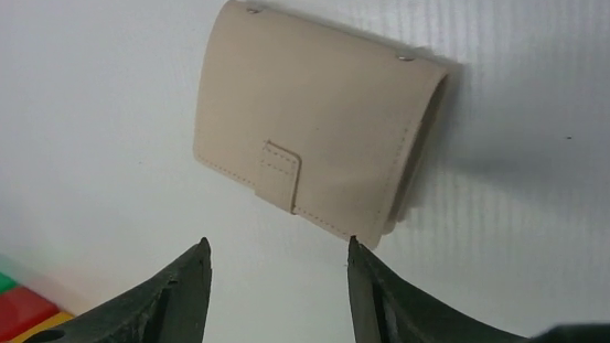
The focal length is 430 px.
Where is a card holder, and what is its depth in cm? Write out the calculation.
Position in the image: (311, 115)
Endpoints: (275, 205), (338, 30)
Size in the image = √((338 - 275)² + (205 - 30)²) = 186 px
True size ≈ 8.0 cm
Distance from the camera = focal length × true size / size in the image = 430 × 8.0 / 186 = 18.5 cm
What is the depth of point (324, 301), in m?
0.24
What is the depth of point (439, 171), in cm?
17.5
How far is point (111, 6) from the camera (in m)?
0.26
